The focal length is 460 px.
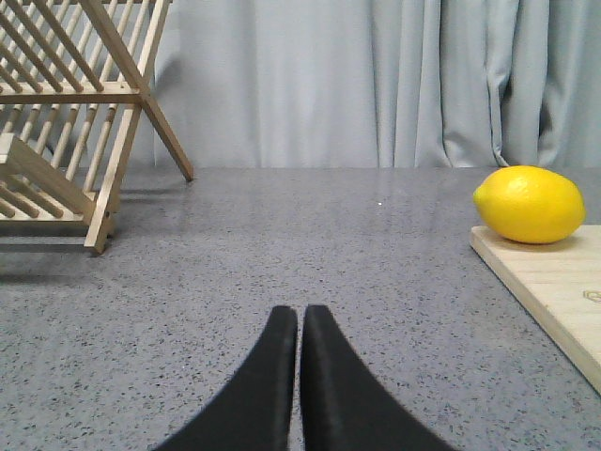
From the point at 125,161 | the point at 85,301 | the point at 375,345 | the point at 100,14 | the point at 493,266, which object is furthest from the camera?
the point at 125,161

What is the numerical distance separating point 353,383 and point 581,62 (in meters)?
0.778

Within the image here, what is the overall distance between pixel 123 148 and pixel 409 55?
0.442 meters

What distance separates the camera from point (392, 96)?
73.4cm

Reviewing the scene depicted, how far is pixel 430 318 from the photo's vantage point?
1.053 ft

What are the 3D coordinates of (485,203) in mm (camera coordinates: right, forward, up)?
(153, 388, 3)

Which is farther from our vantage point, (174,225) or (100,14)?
(174,225)

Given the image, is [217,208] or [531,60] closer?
[217,208]

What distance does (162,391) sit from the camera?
25.6 cm

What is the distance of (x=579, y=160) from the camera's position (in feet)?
2.525

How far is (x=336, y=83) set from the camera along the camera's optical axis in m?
0.726

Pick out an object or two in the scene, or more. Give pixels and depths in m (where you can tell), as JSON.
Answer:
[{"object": "lemon", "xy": [531, 203], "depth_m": 0.366}, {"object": "wooden dish rack", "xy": [70, 132]}]

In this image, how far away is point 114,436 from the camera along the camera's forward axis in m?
0.227

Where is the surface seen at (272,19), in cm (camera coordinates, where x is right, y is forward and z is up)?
(-4.5, 73.0, 29.4)

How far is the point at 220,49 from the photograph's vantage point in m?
0.717

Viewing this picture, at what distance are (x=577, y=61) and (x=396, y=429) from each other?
777 mm

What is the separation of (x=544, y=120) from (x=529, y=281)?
0.491m

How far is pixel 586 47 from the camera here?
692mm
